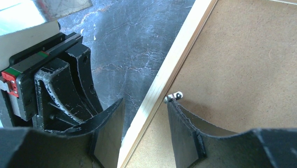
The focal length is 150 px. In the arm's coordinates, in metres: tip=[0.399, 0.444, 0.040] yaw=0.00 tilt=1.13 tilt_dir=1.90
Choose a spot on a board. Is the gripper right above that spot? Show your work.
Board: pixel (238, 70)
Spot straight below the gripper: (152, 101)
Gap right in the picture: about 0.079 m
Gap up in the picture: about 0.026 m
Picture right, in the arm's axes = (cos(yaw), sin(yaw)) = (cos(0.00), sin(0.00)) = (1.000, 0.000)
Picture up, in the arm's axes = (-sin(yaw), cos(yaw)) = (0.000, 1.000)
Move = gap right * picture right + gap up * picture up = 0.079 * (1.000, 0.000) + 0.026 * (0.000, 1.000) = (0.079, 0.026) m
Target = tip + move = (0.399, 0.444) + (0.079, 0.026) = (0.478, 0.470) m
Distance to move = sqrt(0.079^2 + 0.026^2) = 0.083 m
Lined up (within 0.02 m)? 0.083 >= 0.02, so no
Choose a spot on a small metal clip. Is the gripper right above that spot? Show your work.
Small metal clip: pixel (174, 96)
Spot straight below the gripper: (152, 101)
Gap right in the picture: about 0.021 m
Gap up in the picture: about 0.006 m
Picture right, in the arm's axes = (cos(yaw), sin(yaw)) = (cos(0.00), sin(0.00)) = (1.000, 0.000)
Picture up, in the arm's axes = (-sin(yaw), cos(yaw)) = (0.000, 1.000)
Move = gap right * picture right + gap up * picture up = 0.021 * (1.000, 0.000) + 0.006 * (0.000, 1.000) = (0.021, 0.006) m
Target = tip + move = (0.399, 0.444) + (0.021, 0.006) = (0.420, 0.450) m
Distance to move = sqrt(0.021^2 + 0.006^2) = 0.022 m
Lined up (within 0.02 m)? 0.022 >= 0.02, so no
